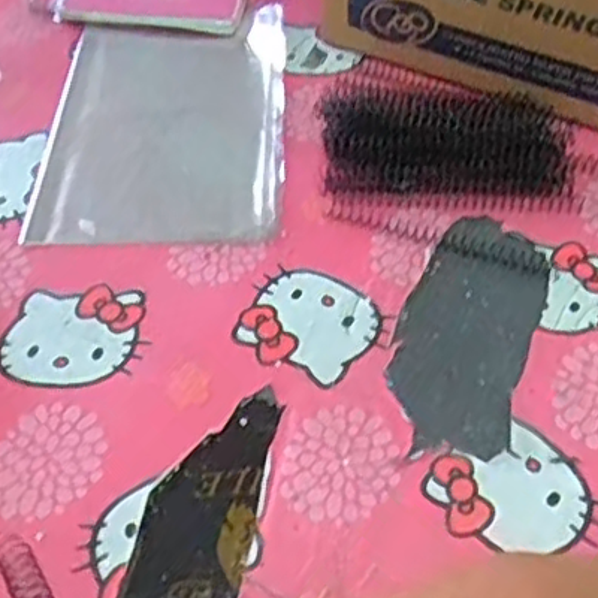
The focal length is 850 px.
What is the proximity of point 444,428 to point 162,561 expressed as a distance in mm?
162

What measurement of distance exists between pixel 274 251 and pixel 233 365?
0.091 m

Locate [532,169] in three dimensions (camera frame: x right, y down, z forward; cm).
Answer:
(15.9, -8.8, 56.3)

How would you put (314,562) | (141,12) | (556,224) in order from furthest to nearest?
(141,12) > (556,224) > (314,562)

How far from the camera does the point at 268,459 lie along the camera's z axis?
461mm

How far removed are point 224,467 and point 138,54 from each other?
1.242 ft

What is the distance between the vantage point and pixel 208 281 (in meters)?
0.540

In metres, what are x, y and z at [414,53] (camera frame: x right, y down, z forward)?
(0.089, -0.190, 0.638)

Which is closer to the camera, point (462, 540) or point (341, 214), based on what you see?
point (462, 540)

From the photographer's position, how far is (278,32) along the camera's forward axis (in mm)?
687

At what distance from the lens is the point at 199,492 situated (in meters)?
0.452

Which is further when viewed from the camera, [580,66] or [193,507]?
[580,66]

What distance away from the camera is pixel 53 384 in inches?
19.61

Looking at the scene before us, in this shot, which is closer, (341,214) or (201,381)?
(201,381)

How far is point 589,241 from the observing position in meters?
0.540

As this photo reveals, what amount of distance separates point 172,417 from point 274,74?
0.983ft

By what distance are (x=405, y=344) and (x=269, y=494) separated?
4.68 inches

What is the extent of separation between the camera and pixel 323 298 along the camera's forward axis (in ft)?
1.729

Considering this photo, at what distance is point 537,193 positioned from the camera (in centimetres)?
56.1

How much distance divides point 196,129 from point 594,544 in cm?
38.6

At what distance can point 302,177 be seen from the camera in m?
0.587

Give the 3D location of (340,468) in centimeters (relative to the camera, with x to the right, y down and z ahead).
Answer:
(2.2, 9.0, 45.5)

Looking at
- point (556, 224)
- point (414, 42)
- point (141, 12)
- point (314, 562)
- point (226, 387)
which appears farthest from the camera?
point (141, 12)
